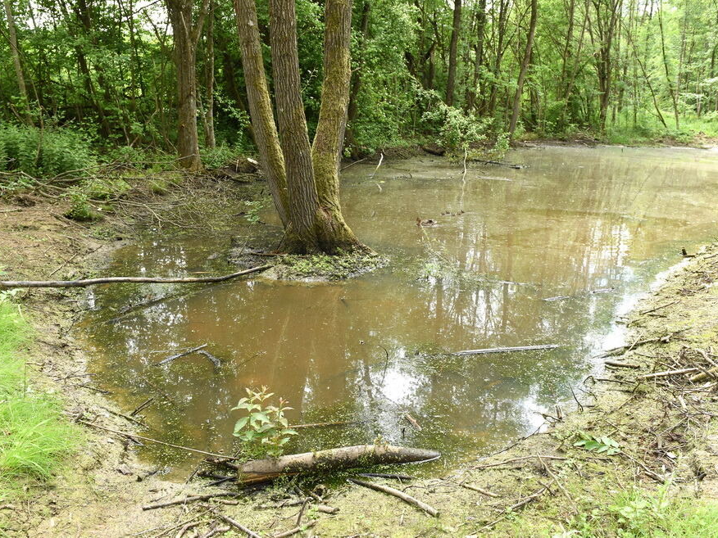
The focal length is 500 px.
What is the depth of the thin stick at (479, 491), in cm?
299.4
